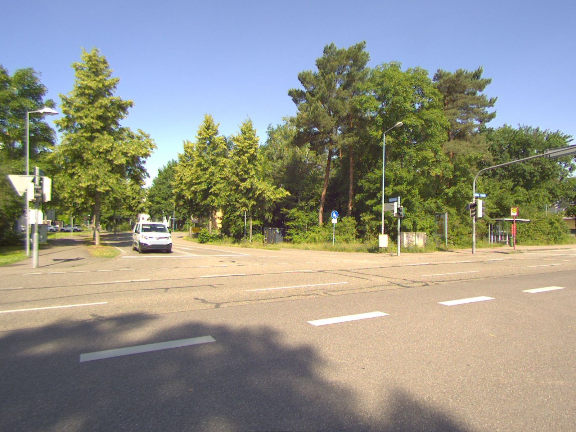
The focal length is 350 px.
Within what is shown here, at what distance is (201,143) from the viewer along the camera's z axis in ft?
130

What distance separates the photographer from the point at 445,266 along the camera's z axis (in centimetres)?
1305

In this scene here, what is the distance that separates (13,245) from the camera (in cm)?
2358

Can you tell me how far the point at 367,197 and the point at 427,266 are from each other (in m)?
16.8

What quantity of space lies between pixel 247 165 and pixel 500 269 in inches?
880

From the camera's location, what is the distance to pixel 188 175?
130 feet

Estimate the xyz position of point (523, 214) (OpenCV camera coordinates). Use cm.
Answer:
(2506, -17, 3819)

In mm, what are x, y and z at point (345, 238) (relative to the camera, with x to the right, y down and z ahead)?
(4749, 1804, 29412)

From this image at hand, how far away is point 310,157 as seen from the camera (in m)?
41.8

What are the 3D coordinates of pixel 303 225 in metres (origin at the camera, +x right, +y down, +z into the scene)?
(1.51, 0.97, 35.64)

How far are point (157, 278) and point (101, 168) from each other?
16111 mm

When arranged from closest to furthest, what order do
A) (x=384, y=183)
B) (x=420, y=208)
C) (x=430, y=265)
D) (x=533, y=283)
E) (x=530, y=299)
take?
(x=530, y=299)
(x=533, y=283)
(x=430, y=265)
(x=384, y=183)
(x=420, y=208)

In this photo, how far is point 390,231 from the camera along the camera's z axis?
29032 mm

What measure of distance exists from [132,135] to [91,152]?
3248 mm

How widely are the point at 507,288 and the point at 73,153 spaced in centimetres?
2495

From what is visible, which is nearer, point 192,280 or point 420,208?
point 192,280

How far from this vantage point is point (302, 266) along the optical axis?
12954 mm

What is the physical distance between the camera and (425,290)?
7.86 m

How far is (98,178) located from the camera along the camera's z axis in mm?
22211

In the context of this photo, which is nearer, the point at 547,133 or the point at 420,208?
the point at 420,208

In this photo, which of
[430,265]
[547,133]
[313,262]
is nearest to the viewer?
[430,265]

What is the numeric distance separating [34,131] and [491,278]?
27.7m

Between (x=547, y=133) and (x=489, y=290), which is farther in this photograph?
(x=547, y=133)
